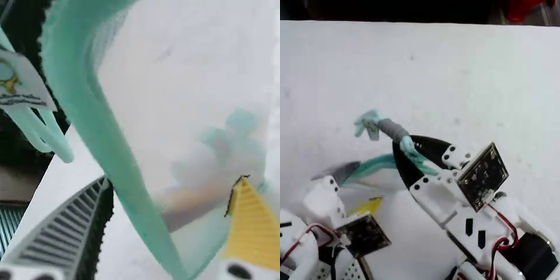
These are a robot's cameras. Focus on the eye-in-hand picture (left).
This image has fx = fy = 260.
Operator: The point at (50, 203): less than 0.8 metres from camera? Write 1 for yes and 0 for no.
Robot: 1
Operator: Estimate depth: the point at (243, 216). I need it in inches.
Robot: The point at (243, 216) appears at a camera distance of 3.8 inches.
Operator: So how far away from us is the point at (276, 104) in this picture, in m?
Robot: The range from the camera to the point at (276, 104) is 0.256 metres.
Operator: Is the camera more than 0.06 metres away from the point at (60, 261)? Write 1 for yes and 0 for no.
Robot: 1
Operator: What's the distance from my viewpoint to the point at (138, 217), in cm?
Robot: The range from the camera to the point at (138, 217) is 11.3 centimetres.
